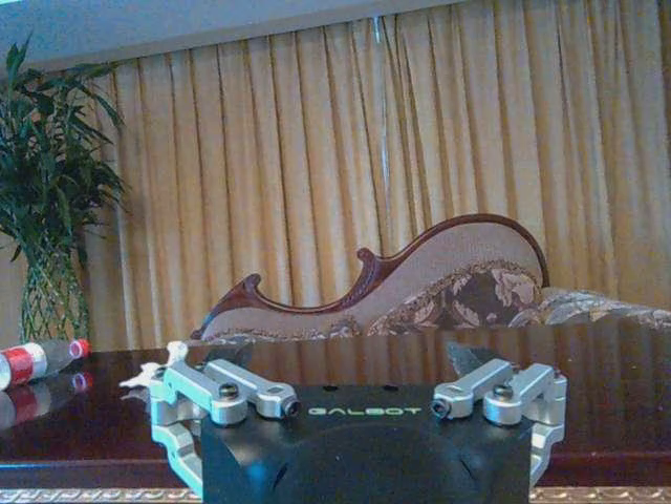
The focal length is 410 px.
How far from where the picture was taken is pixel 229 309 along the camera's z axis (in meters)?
2.011

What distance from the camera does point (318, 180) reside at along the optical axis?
247.9 centimetres

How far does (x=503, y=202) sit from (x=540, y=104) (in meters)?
0.584

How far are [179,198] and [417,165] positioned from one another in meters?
1.494

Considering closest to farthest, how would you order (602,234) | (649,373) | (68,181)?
(649,373) → (68,181) → (602,234)

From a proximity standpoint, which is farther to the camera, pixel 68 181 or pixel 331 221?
pixel 331 221

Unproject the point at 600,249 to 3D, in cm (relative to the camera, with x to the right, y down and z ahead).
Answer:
(152.0, -3.1, 230.7)

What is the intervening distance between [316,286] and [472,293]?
1.102m

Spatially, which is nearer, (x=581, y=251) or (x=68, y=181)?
(x=68, y=181)

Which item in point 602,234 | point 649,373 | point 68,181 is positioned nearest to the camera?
point 649,373

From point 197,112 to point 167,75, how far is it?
0.325 metres

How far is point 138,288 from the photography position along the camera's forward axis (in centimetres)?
263.3

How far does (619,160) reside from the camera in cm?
228.9

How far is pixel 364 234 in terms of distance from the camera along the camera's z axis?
7.961 feet

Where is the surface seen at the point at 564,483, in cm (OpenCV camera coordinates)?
(18.0, 17.7, 31.5)

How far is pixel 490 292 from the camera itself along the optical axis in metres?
1.588

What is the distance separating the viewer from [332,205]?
8.109 ft

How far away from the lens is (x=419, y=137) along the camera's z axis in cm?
241.8

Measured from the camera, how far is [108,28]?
2.168 m

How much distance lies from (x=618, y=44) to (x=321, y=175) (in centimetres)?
181.5

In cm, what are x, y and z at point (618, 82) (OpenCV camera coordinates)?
(160.3, -96.6, 228.0)

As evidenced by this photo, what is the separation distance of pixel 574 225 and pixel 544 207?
0.200m
